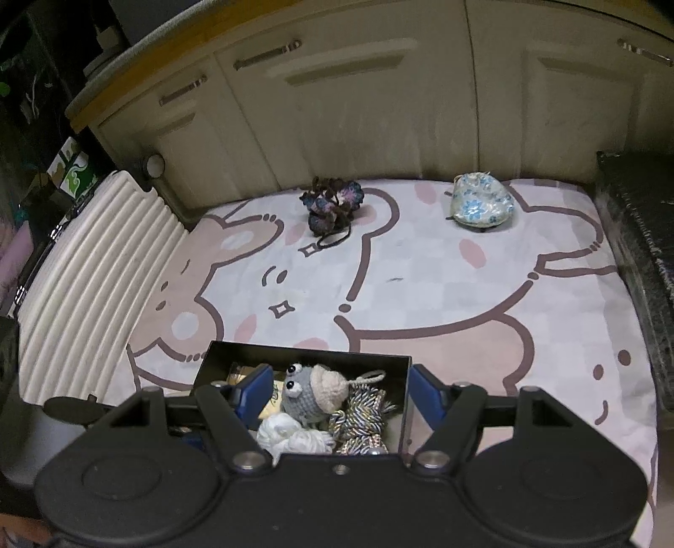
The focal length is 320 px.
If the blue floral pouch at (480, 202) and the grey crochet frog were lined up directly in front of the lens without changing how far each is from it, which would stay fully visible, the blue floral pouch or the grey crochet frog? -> the grey crochet frog
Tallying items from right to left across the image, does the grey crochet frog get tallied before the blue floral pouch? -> no
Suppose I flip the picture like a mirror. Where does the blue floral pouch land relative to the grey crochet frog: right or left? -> left
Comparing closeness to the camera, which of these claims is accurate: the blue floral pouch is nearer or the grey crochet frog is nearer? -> the grey crochet frog is nearer
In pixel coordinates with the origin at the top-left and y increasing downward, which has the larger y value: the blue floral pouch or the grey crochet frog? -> the grey crochet frog
